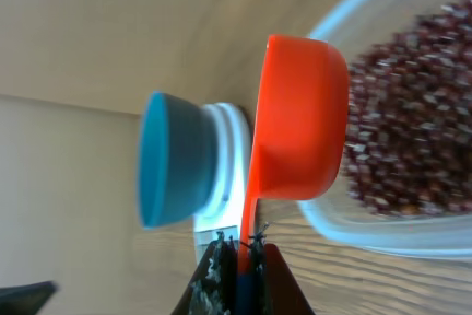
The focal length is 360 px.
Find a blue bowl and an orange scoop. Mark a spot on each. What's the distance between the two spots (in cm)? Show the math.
Blue bowl: pixel (178, 133), depth ≈ 37.2 cm
Orange scoop: pixel (303, 95), depth ≈ 10.3 cm
Gap across the image ≈ 9.5 cm
Depth gap = 37.2 − 10.3 = 26.9 cm
Total distance = √(gap across the image² + depth gap²) = √(9.5² + 26.9²) = 28.5 cm
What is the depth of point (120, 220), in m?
1.124
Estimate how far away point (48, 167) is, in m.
1.052
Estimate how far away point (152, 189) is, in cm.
48.8
